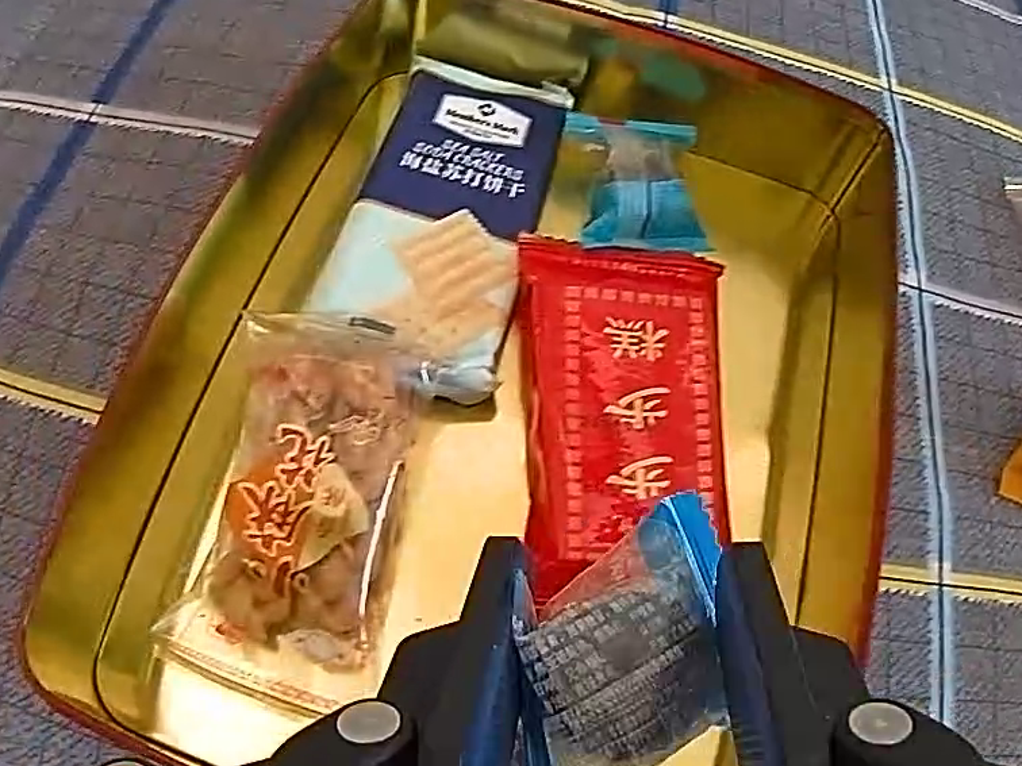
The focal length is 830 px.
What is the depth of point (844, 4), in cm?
37.2
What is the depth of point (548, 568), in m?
0.20
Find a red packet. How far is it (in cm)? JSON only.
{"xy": [621, 346], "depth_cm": 23.0}
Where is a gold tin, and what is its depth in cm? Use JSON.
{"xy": [786, 169], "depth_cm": 29.0}
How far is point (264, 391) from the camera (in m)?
0.19
